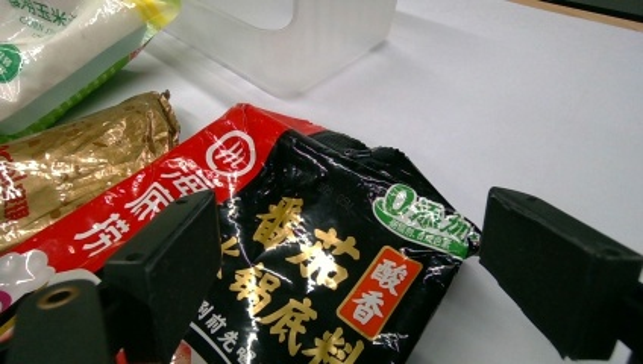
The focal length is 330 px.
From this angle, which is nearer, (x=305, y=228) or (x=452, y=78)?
(x=305, y=228)

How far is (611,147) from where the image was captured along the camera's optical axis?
0.653 ft

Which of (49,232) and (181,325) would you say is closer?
(181,325)

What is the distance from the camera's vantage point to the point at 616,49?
0.882 feet

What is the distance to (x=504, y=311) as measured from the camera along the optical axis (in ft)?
0.461

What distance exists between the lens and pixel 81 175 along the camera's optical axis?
16.1cm

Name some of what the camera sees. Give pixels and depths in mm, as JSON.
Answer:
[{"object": "tub", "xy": [304, 38], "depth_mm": 205}, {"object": "gold packet", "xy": [84, 163], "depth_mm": 164}]

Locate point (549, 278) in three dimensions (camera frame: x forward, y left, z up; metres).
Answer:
(0.072, -0.050, -0.021)

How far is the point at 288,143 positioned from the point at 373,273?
0.074 metres

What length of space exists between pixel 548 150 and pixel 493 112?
0.042m

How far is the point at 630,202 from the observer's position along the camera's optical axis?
17.4 cm

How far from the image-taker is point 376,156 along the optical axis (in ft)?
0.519

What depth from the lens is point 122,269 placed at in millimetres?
61

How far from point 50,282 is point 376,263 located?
117mm

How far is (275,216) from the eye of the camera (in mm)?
142

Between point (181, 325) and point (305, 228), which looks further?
point (305, 228)

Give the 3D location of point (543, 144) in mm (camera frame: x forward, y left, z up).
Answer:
(202, -138, 23)

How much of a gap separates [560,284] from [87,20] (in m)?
0.265
